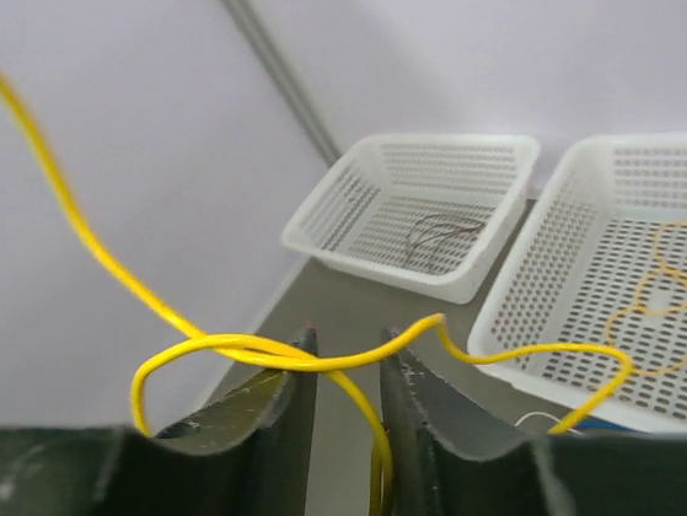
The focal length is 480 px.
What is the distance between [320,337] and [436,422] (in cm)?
66.7

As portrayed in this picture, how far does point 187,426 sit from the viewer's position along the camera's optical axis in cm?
7.5

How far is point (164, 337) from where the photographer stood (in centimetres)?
77.8

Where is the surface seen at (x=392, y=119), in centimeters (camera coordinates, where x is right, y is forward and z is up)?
(8.3, 81.2, 23.1)

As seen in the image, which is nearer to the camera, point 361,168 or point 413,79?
point 413,79

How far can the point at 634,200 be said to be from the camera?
0.596 m

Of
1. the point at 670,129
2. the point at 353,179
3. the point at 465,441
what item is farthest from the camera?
the point at 353,179

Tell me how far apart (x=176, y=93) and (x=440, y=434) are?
0.768 meters

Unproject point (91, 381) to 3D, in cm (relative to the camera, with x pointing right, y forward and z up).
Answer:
(-36.9, 70.7, -18.1)

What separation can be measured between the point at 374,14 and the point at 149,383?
2.117ft

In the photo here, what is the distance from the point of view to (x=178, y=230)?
772mm

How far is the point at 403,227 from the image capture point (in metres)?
0.807

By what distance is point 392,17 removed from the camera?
0.655m

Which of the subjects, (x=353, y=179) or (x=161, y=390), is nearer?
(x=161, y=390)

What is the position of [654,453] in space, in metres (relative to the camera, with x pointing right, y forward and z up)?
(0.022, 0.032, -0.014)

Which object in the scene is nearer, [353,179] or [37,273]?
[37,273]

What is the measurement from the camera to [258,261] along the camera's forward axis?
2.911ft

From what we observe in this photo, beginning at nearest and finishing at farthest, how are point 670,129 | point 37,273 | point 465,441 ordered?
point 465,441 < point 670,129 < point 37,273

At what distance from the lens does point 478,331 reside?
484 mm

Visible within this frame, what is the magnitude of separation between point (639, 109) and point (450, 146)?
0.262 metres

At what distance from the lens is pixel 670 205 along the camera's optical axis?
57.2 cm

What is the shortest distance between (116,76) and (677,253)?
2.470 ft

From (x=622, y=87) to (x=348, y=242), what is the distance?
464 mm
